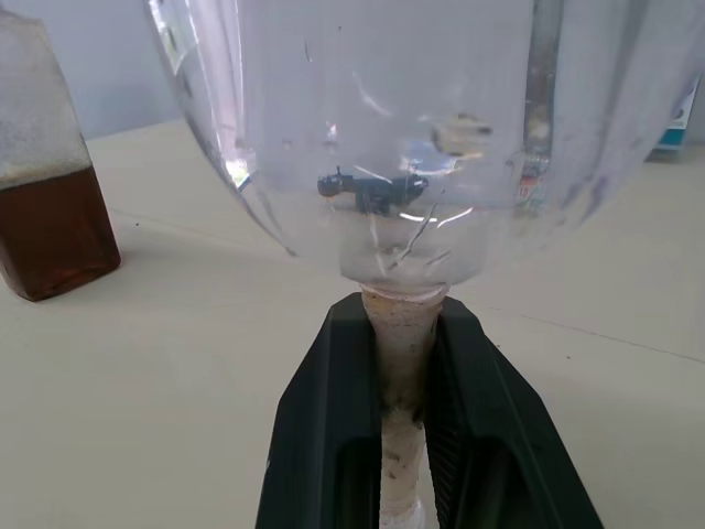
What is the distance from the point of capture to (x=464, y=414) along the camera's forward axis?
61 millimetres

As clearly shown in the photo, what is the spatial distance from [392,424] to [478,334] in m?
0.023

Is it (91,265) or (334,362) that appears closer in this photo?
(334,362)

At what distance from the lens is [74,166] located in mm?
235

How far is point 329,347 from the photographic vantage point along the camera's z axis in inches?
2.74

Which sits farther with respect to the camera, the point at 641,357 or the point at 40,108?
the point at 40,108

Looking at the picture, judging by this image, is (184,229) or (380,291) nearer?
(380,291)

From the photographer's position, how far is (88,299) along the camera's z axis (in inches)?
9.28

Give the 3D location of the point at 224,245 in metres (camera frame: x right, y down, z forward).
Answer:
(-0.081, -0.013, 0.283)

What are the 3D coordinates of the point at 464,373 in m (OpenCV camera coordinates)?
(0.018, 0.017, 0.066)

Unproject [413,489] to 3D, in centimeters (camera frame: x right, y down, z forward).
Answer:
(1.4, 4.8, 9.2)

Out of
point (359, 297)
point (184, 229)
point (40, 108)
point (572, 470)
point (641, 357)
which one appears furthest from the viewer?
point (184, 229)

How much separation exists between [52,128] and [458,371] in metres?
0.252

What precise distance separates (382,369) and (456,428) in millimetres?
18

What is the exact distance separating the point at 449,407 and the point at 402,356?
0.041 feet

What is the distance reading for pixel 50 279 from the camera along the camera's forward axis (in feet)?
0.770

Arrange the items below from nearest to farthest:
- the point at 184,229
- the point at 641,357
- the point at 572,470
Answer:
the point at 572,470
the point at 641,357
the point at 184,229

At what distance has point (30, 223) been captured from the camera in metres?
0.221

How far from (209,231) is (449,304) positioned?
25.3 cm

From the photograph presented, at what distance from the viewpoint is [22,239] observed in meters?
0.221

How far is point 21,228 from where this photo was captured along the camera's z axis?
219mm

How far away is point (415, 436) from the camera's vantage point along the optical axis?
0.268 ft

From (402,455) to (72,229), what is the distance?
23.1 cm
